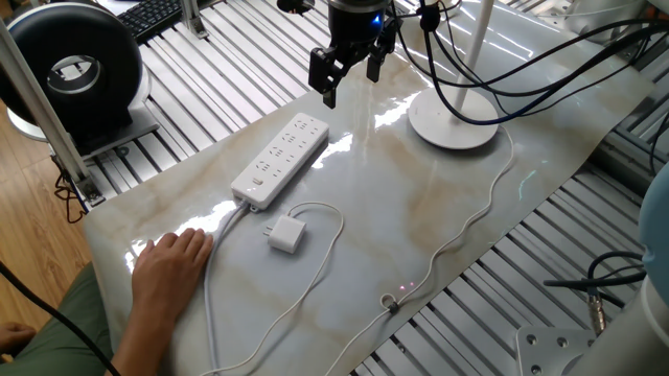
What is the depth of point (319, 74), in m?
0.66
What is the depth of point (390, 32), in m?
0.70
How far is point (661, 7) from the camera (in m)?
0.36
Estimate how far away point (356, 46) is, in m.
0.67
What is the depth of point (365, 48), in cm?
68.5
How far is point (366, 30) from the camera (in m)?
0.62
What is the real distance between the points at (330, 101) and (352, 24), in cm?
13.1
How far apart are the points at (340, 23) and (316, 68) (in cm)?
6.8
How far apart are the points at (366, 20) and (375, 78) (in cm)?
15.0
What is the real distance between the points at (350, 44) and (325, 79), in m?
0.06
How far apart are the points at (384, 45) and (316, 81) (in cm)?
13.4
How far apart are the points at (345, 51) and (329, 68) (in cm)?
3.6
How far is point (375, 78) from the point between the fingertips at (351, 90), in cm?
4.3
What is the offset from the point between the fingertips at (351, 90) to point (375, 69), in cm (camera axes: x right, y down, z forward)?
3.7, -3.1, -0.4
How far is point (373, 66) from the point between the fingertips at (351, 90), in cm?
4.9
